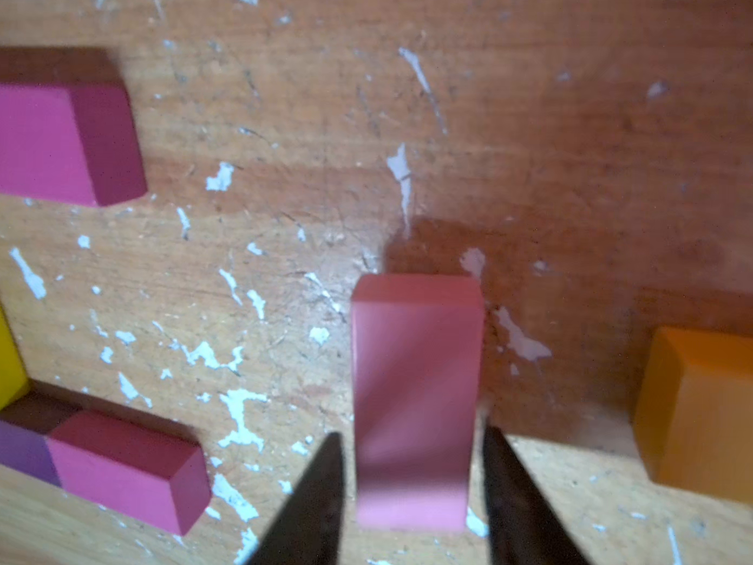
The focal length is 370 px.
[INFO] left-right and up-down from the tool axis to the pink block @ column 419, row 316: 0.0cm to the right / 4.2cm up
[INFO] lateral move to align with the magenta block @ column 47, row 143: 9.7cm to the left
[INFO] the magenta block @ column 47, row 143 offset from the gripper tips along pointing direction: 3.3cm
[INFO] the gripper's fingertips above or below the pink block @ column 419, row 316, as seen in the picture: below
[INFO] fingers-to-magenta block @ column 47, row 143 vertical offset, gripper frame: 6.7cm up
